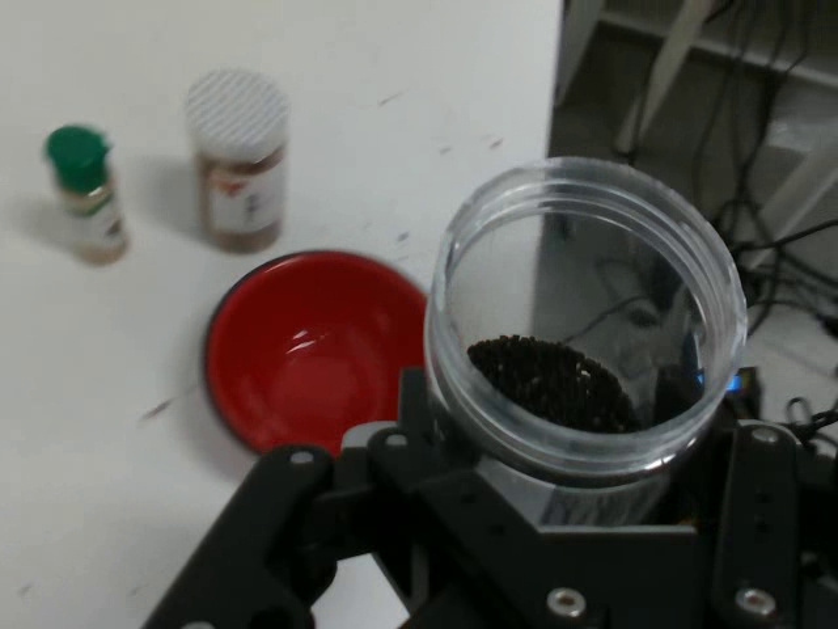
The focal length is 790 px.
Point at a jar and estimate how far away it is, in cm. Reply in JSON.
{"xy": [237, 110], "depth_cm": 49.4}
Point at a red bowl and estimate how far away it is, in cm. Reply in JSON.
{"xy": [312, 340], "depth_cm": 54.5}
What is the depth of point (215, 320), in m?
0.483
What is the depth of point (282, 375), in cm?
53.1
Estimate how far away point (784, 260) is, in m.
1.355
